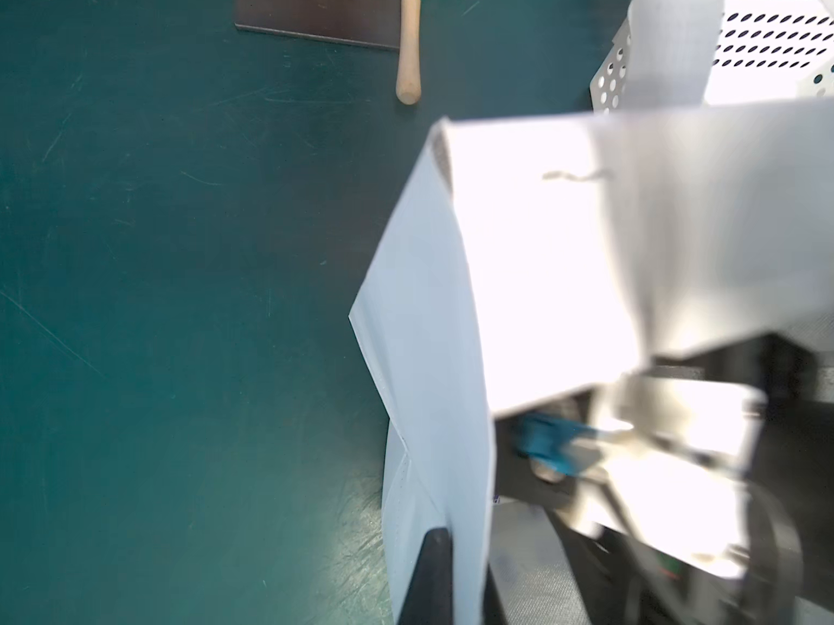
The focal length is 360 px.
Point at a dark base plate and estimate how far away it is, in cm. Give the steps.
Pixel: (354, 13)
Endpoints: (234, 11), (399, 11)
Span in the image = 399 − 234 = 165 px
True span ≈ 13.6 cm
Depth = focal length × true span / span in the image = 360 × 13.6 / 165 = 29.7 cm
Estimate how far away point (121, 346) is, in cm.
27.1
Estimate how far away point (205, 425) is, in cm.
27.7
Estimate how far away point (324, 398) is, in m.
0.295
